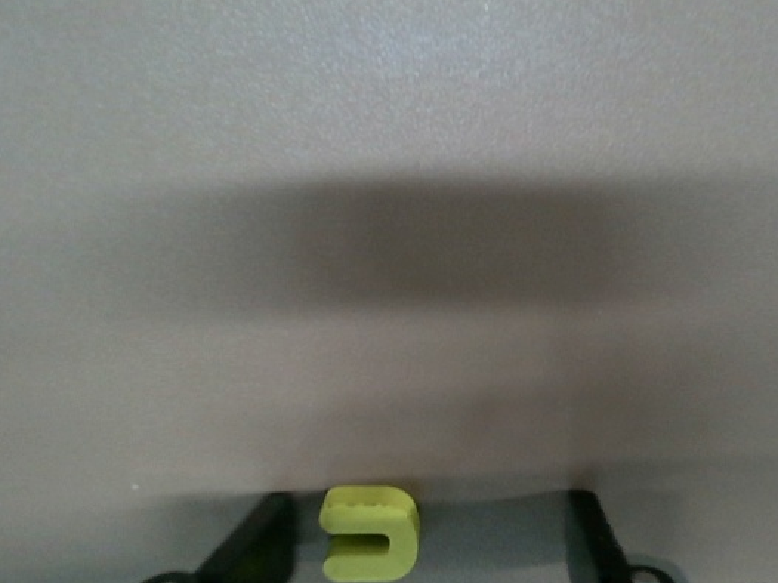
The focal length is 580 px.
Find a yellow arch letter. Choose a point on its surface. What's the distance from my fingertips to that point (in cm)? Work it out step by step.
Where the fingertips would meet: pixel (430, 513), depth ≈ 16.4 cm
Yellow arch letter: pixel (370, 533), depth ≈ 14.9 cm
Forward = object depth − fingertip depth = 14.9 − 16.4 = -1.5 cm
Right of the fingertips ≈ -1.5 cm
Down from the fingertips ≈ -0.1 cm
Straight-line distance = √(forward² + right² + down²) = √((-1.5)² + (-1.5)² + (-0.1)²) = 2.1 cm
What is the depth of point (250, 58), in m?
0.12
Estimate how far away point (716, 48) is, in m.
0.12
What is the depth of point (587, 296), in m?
0.13
